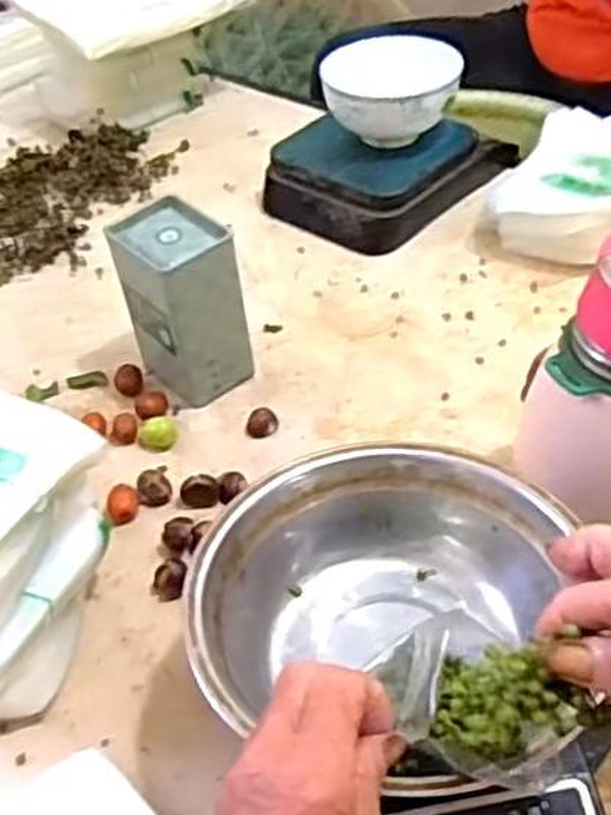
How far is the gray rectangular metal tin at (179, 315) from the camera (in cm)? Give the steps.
Endpoints: (157, 200), (217, 400)
Real span: about 15.0 cm
Span in the image = sqrt((217 - 157)^2 + (400 - 200)^2) = 209 px
Focal length: about 900 px
Distance = focal length * real span / span in the image = 900 * 15.0 / 209 = 64.6 cm
